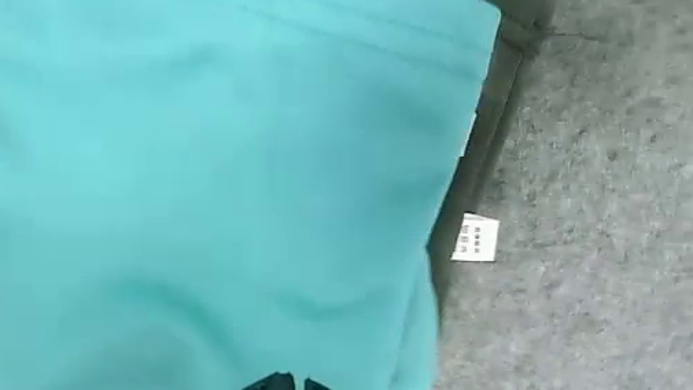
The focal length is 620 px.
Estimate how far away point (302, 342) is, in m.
0.193
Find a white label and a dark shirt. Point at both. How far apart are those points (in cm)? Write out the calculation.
White label: at (478, 238), depth ≈ 20.0 cm
Dark shirt: at (505, 83), depth ≈ 19.3 cm
Gap in the image plane ≈ 4.8 cm
Depth gap = 20.0 - 19.3 = 0.7 cm
Total distance = √(gap in the image plane² + depth gap²) = √(4.8² + 0.7²) = 4.9 cm
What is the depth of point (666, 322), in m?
0.246
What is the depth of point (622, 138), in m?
0.221
